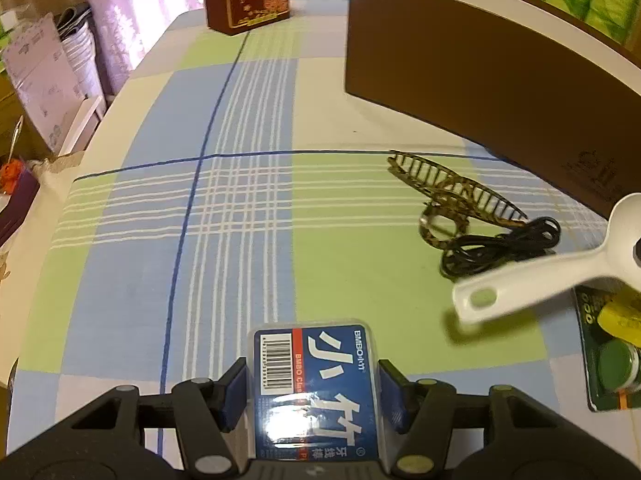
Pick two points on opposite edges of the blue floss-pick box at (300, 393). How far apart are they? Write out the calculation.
Real span ~ 4.4 cm
Endpoints: (252, 396), (374, 390)
Apparent span = sqrt((374 - 252)**2 + (396 - 390)**2) = 122 px
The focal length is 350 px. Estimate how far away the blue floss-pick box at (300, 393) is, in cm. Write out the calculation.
Distance from the camera = focal length * real span / apparent span = 350 * 4.4 / 122 = 12.6 cm
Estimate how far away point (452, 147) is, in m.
0.26
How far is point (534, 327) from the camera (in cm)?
17.7
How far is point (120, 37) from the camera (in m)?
1.01
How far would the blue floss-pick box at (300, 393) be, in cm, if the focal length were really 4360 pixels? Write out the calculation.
Distance from the camera = focal length * real span / apparent span = 4360 * 4.4 / 122 = 157.2 cm
